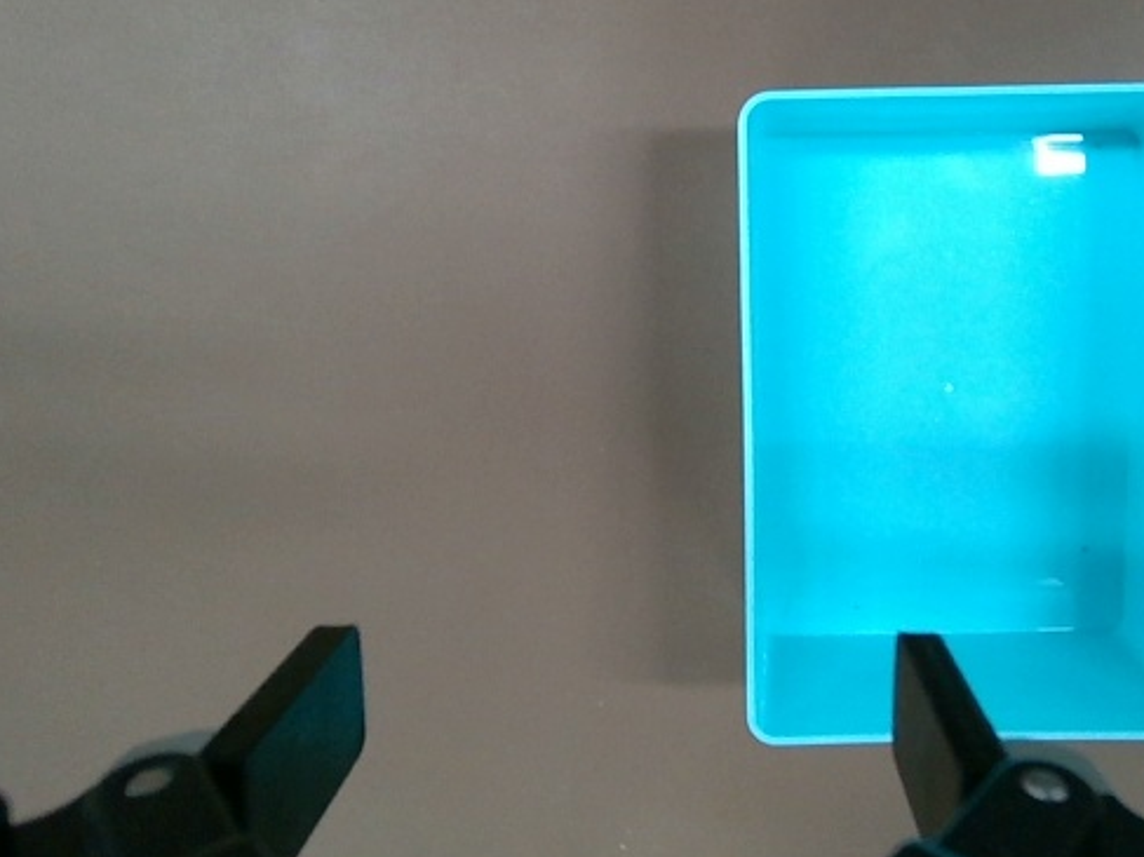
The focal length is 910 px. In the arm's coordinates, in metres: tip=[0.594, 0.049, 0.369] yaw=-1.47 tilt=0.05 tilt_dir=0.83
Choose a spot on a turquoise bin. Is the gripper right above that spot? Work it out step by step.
Turquoise bin: at (1001, 278)
Going straight down, the gripper lands at: (693, 374)
Error right in the image ≈ 0.178 m
Error up in the image ≈ 0.054 m
Image right, in the arm's axes = (cos(yaw), sin(yaw)) = (cos(-1.47), sin(-1.47)) = (0.101, -0.995)
Image up, in the arm's axes = (-sin(yaw), cos(yaw)) = (0.995, 0.101)
Move = error right × image right + error up × image up = 0.178 × (0.101, -0.995) + 0.054 × (0.995, 0.101) = (0.072, -0.172) m
Target = tip + move = (0.594, 0.049) + (0.072, -0.172) = (0.666, -0.123) m
Length of the move = √(0.072² + (-0.172)²) = 0.186 m
Lined up (within 0.02 m)? 0.186 ≥ 0.02, so no
